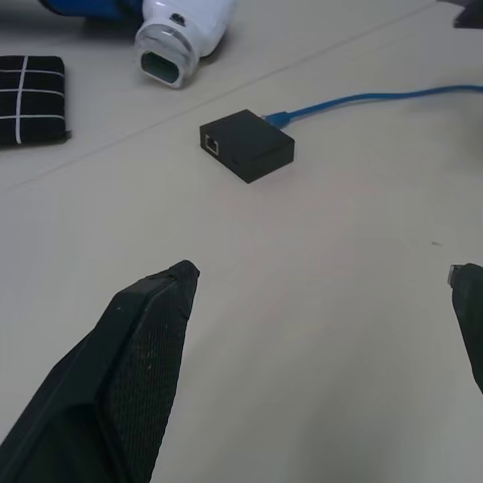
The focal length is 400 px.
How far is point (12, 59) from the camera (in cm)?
31.9
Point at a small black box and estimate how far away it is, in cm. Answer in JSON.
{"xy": [242, 140], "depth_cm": 27.3}
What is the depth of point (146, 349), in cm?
7.0
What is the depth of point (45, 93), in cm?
29.6
